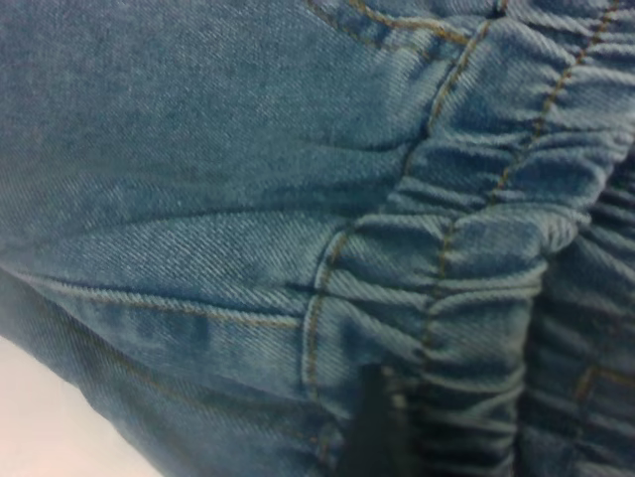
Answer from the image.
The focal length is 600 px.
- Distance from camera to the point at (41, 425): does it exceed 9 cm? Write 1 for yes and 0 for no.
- 1
